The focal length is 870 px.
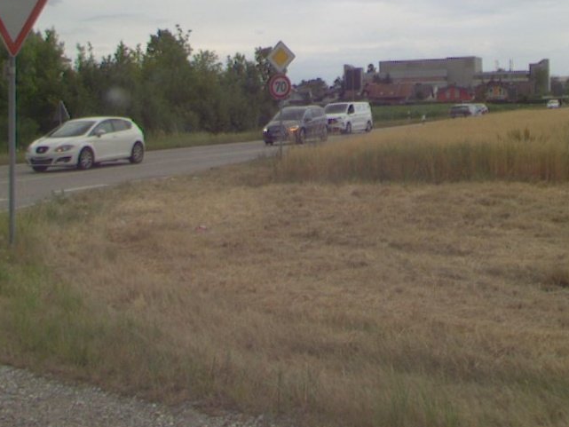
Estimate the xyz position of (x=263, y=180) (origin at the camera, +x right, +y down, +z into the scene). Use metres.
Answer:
(-0.44, -0.71, 19.20)

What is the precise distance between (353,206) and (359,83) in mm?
53324

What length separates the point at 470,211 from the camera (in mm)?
12139

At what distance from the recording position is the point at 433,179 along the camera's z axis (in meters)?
16.7

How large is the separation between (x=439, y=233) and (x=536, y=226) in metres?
1.40

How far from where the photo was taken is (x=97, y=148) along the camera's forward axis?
25.0 meters

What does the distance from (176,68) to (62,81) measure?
1288 cm

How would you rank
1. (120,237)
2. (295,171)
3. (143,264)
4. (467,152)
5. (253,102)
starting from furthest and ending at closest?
(253,102) > (295,171) > (467,152) > (120,237) > (143,264)

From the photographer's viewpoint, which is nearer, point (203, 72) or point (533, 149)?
point (533, 149)

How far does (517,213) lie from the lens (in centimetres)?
1236

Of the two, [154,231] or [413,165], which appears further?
[413,165]

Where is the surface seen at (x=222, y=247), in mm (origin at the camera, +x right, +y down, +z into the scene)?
(-690, 344, 9911)

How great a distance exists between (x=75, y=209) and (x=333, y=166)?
6956 millimetres

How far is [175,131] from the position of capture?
148 ft

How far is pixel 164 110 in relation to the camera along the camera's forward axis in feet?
178

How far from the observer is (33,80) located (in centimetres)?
4361

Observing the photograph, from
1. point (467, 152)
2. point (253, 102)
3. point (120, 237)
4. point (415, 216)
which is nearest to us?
point (120, 237)

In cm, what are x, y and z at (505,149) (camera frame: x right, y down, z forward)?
(423, -117, 1644)

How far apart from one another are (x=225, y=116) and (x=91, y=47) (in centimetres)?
1064

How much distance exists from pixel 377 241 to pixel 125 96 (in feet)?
138

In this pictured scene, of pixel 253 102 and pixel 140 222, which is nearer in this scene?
pixel 140 222

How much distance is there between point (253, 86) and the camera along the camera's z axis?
6734 cm

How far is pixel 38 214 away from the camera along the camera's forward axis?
12.1 m
